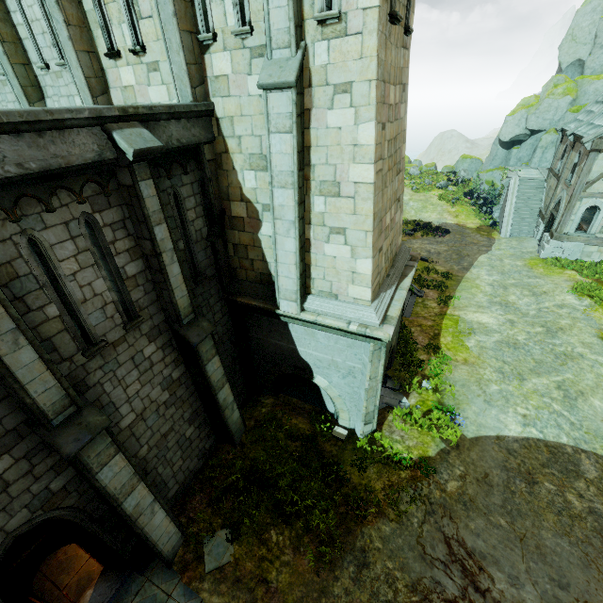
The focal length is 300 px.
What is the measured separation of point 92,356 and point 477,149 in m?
93.1

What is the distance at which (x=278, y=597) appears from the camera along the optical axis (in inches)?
296

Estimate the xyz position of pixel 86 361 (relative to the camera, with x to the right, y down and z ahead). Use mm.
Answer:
(-4446, 1236, 6227)

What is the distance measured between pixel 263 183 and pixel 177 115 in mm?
2341

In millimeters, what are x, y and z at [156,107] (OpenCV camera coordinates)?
(-2929, -3921, 6105)

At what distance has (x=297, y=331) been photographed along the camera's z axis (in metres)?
9.50

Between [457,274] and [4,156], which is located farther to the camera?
[457,274]

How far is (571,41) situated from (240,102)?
39.9 m

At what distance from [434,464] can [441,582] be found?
291 cm

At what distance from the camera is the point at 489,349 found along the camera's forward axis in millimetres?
13883

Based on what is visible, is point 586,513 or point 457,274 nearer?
point 586,513

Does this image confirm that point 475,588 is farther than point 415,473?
No

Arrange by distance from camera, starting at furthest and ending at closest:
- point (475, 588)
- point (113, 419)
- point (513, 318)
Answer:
point (513, 318), point (475, 588), point (113, 419)

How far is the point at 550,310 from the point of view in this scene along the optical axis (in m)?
16.3

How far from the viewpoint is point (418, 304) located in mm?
17750

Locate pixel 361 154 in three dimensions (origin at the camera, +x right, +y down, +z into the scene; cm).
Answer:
(129, -315, 648)

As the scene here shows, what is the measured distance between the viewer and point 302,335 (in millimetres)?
9500

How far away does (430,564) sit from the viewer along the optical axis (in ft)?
25.9

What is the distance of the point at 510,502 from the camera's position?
9.04 m

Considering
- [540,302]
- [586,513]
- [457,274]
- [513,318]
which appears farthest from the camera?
[457,274]

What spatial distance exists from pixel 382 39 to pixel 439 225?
25.4 m

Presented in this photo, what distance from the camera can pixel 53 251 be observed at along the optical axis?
5.30 meters

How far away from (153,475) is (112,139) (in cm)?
816
